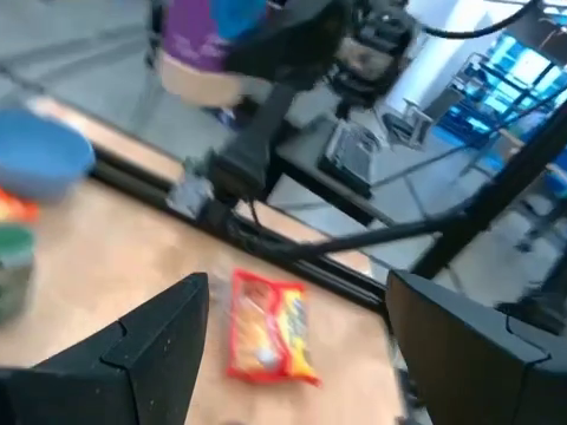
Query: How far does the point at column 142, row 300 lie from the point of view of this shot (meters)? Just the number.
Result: 0.467
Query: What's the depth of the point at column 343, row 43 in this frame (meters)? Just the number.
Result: 0.225
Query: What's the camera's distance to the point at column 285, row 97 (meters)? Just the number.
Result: 0.588
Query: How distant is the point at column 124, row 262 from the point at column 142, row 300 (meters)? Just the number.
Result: 0.065
